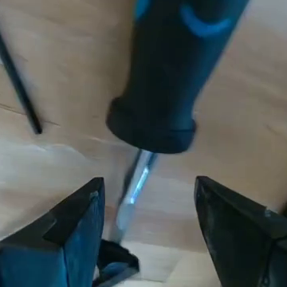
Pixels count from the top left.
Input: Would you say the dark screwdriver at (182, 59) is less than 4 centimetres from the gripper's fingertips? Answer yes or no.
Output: No
